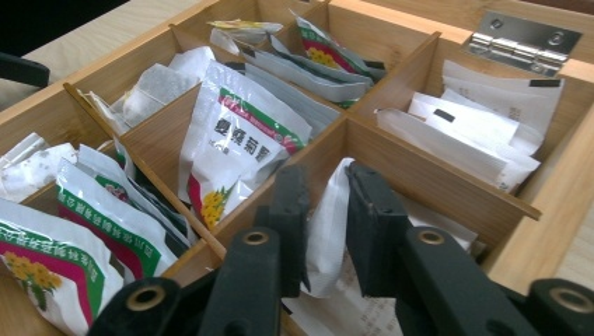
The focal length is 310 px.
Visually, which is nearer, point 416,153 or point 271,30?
point 416,153

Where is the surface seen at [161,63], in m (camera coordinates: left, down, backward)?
(0.086, -0.066, -0.193)

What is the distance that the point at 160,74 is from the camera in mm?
172

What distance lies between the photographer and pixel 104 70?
0.174 m

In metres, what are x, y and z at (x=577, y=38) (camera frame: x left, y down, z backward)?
(-0.113, -0.052, -0.121)

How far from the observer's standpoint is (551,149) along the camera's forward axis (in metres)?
0.136

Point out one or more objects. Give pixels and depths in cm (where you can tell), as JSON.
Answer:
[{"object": "metal hinge", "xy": [523, 35], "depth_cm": 13.2}, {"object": "white sachet", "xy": [327, 224]}]

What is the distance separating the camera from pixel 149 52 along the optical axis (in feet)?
0.609

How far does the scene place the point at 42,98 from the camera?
0.162m

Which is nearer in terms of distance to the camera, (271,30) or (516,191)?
(516,191)

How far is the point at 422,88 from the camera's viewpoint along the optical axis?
6.40 inches

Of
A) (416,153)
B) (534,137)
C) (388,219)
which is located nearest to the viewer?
(388,219)

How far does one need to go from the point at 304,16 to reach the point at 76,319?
0.180 meters

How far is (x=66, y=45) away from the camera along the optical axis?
356 mm

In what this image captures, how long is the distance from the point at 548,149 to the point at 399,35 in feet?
0.290

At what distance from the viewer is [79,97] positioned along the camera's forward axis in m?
0.168

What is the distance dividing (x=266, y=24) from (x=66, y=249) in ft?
0.550

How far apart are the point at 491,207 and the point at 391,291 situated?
50 millimetres
